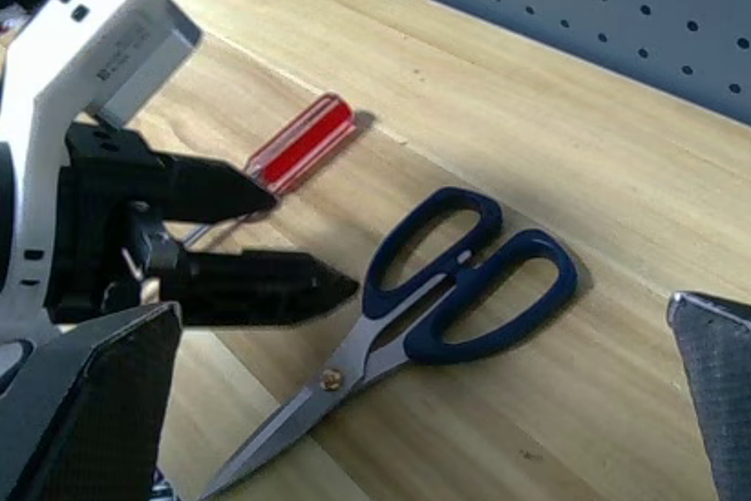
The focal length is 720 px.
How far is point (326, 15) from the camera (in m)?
0.468
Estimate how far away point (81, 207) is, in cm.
22.8
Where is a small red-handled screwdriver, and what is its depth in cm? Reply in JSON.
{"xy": [298, 139], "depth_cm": 38.1}
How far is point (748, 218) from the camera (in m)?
0.297
